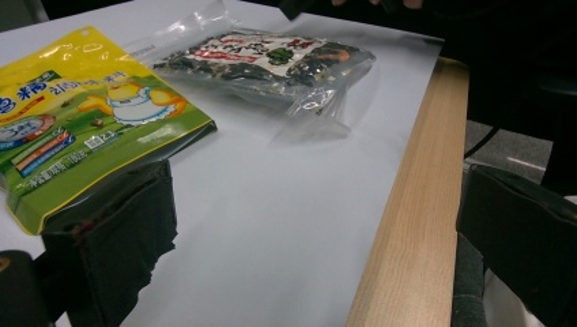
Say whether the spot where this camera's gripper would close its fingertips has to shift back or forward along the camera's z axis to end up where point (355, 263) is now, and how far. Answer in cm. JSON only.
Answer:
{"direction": "forward", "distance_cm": 4.7}

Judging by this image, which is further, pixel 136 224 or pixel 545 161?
pixel 545 161

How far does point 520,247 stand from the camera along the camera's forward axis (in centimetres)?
7.0

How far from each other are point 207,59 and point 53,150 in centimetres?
17.0

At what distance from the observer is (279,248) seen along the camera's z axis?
6.48 inches

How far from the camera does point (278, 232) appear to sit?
0.566 feet

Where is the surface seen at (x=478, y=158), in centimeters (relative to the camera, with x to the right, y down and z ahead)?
(76.6, -2.1, 118.5)

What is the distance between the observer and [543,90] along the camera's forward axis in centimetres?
29.3

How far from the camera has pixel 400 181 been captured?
23.4 cm

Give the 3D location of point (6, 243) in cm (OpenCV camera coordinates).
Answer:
(-15.2, 4.3, 15.8)

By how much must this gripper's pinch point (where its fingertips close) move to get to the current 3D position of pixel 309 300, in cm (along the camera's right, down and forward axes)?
(0.1, 5.9, 3.1)

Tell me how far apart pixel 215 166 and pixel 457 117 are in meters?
0.26

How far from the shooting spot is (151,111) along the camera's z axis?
0.22 metres

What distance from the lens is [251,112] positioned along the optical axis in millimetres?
262

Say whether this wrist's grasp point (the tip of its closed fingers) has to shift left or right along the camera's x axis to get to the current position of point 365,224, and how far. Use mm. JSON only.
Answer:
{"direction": "right", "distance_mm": 37}

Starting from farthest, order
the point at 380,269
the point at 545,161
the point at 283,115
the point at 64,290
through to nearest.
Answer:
the point at 545,161, the point at 283,115, the point at 380,269, the point at 64,290

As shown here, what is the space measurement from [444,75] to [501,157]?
1.05 meters

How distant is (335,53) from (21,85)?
0.944ft

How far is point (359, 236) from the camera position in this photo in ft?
0.57

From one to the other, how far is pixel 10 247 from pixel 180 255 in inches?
3.54

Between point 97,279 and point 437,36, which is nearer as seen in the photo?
point 97,279

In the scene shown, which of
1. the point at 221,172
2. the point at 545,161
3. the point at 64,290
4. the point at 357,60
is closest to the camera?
the point at 64,290

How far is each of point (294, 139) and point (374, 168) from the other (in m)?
0.07

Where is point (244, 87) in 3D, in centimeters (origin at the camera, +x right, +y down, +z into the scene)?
(-4.0, -6.8, 26.3)

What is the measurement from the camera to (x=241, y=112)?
26.1 centimetres

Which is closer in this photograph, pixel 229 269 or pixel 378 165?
pixel 229 269

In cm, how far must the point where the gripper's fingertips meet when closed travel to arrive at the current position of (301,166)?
10.1
